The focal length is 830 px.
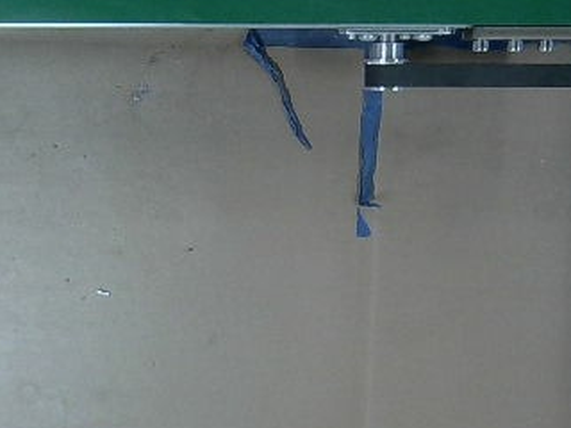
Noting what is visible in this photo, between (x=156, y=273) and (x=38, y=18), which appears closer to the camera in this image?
(x=38, y=18)

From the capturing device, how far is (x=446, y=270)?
1.466 ft

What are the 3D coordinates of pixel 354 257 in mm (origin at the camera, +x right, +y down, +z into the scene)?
(37, 24, 446)

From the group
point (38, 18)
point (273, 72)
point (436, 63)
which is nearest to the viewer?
point (38, 18)

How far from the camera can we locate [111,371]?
0.457 meters

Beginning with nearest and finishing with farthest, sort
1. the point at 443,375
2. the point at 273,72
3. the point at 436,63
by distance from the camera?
the point at 436,63 → the point at 273,72 → the point at 443,375

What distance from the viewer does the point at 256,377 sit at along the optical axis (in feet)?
1.501

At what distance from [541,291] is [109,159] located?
0.242 m

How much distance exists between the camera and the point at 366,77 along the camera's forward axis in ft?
1.284

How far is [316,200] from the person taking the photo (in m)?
0.441

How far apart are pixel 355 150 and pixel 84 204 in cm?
14.5

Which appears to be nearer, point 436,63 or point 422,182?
point 436,63

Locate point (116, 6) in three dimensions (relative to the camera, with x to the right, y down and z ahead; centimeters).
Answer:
(-7.0, -8.6, 35.5)

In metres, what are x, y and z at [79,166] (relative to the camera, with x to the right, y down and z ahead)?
(-0.107, -0.024, 0.438)

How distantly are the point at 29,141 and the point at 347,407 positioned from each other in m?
0.222

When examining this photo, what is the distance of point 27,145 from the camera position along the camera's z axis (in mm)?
436

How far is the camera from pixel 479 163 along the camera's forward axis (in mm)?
437

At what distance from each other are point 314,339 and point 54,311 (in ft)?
0.466

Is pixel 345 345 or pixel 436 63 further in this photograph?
pixel 345 345

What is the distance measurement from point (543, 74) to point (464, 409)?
19.7 centimetres

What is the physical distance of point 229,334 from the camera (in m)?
0.453

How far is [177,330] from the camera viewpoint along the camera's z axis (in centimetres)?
45.3
